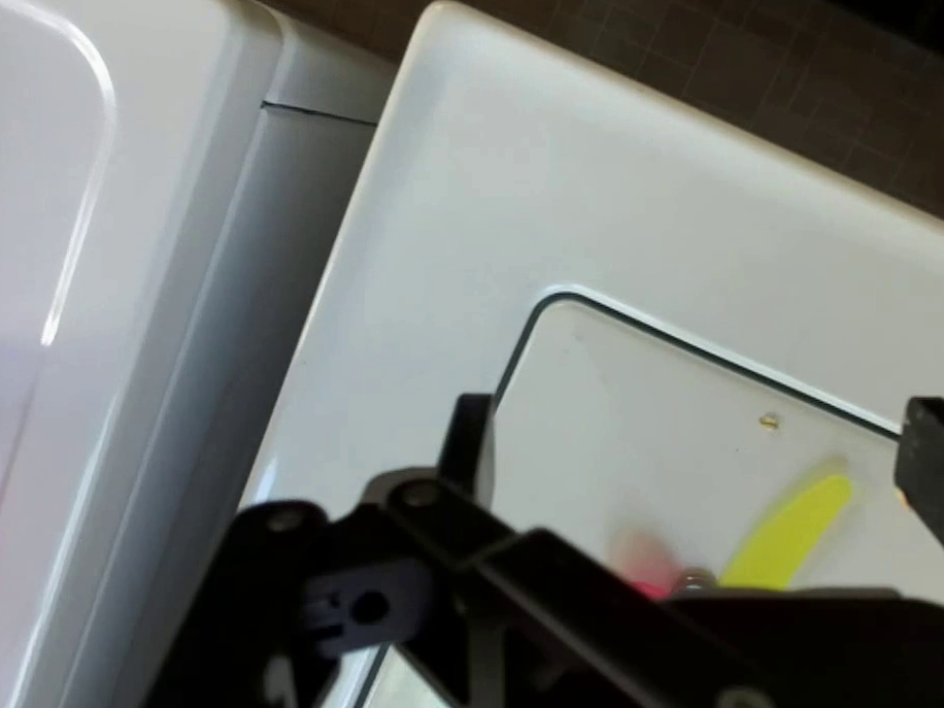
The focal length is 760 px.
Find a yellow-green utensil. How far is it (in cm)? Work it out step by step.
Pixel: (785, 533)
Opposite edges: (765, 513), (813, 548)
Apparent size = sqrt((813 - 765)^2 + (548 - 513)^2) = 59 px
True size ≈ 2.4 cm
Depth = focal length * true size / apparent size = 760 * 2.4 / 59 = 30.9 cm
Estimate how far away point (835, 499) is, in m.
0.301
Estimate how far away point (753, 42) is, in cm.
112.8
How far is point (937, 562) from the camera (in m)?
0.302
